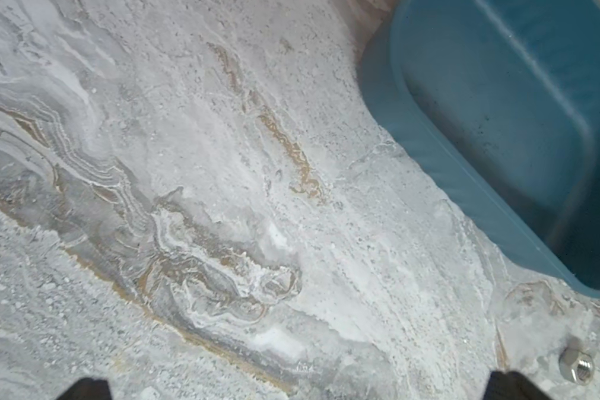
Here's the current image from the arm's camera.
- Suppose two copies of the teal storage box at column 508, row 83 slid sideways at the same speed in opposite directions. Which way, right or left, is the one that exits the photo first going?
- Right.
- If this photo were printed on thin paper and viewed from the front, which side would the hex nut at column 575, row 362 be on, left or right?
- Right.
